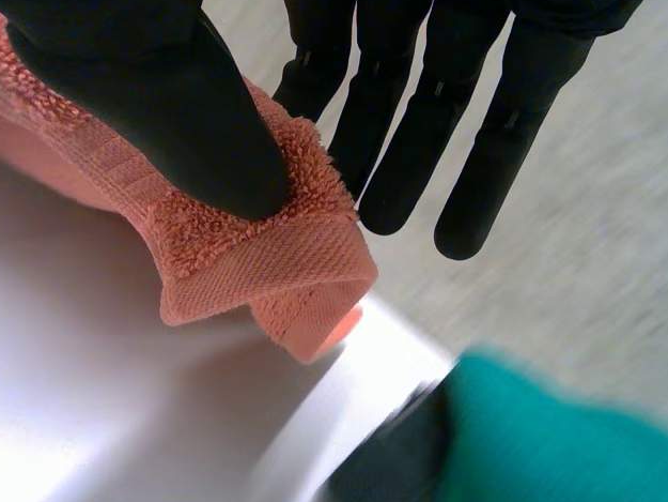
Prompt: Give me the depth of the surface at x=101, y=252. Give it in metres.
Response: About 0.324 metres.

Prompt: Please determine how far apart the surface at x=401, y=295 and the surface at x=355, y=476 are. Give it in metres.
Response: About 0.426 metres.

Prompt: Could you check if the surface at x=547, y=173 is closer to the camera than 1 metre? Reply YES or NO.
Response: YES.

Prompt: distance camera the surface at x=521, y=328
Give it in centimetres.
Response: About 58.2 centimetres.

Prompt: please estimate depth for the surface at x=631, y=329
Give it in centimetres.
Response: About 54.3 centimetres.

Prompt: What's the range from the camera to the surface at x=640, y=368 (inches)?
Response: About 21.5 inches.

